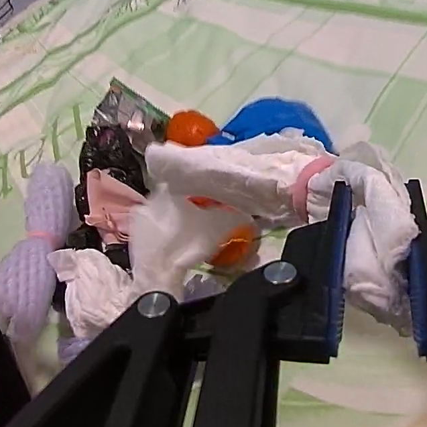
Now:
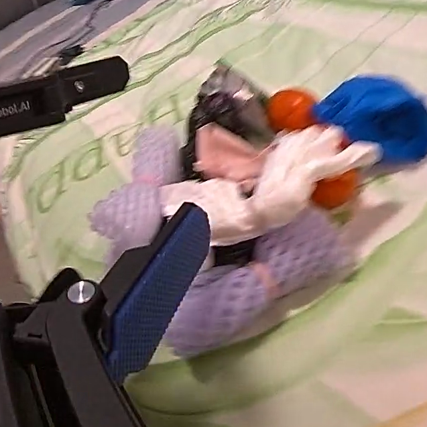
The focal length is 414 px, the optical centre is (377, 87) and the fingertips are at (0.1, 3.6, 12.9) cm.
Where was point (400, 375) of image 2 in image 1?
out of view
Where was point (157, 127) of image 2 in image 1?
[50, 160]
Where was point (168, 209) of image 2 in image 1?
[58, 279]
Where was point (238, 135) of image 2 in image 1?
[130, 174]
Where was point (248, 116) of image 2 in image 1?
[141, 150]
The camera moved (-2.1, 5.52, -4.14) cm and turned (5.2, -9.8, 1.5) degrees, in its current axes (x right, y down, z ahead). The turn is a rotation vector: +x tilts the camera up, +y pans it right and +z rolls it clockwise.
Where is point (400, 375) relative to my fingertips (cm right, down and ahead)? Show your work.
Same point in image 1: out of view, so can't triangulate
Estimated depth ≈ 17.2 cm
Right of the camera ≈ 1.2 cm
Down from the camera ≈ 14.6 cm
From the fingertips = (right, down, depth) − fingertips = (1.2, 14.6, 17.2) − (0.1, 3.6, 12.9) = (1.1, 11.0, 4.3) cm
Between the fingers? no
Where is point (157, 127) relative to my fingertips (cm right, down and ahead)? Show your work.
Same point in image 1: (50, 160)
Lens distortion: too large to triangulate
Estimated depth ≈ 31.5 cm
Right of the camera ≈ -18.7 cm
Down from the camera ≈ 3.4 cm
From the fingertips = (right, down, depth) − fingertips = (-18.7, 3.4, 31.5) − (0.1, 3.6, 12.9) = (-18.8, -0.2, 18.6) cm
Between the fingers? no
